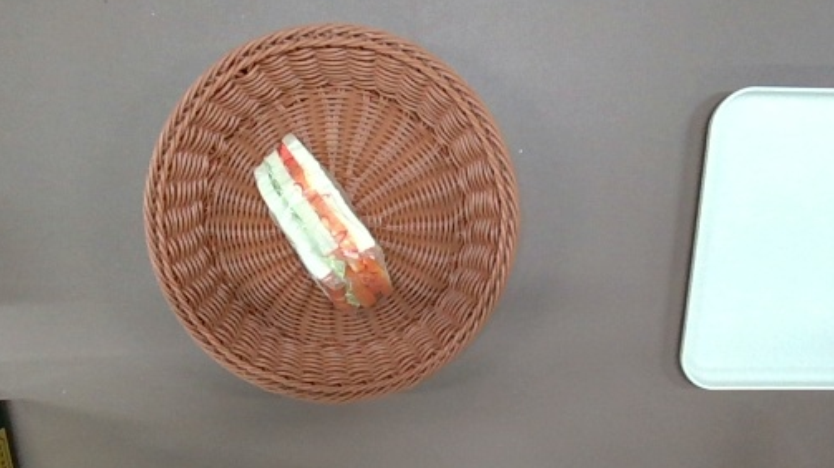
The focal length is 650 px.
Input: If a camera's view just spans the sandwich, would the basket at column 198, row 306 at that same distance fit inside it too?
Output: no
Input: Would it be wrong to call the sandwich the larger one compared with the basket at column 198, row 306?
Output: yes
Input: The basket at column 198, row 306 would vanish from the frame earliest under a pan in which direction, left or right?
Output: right
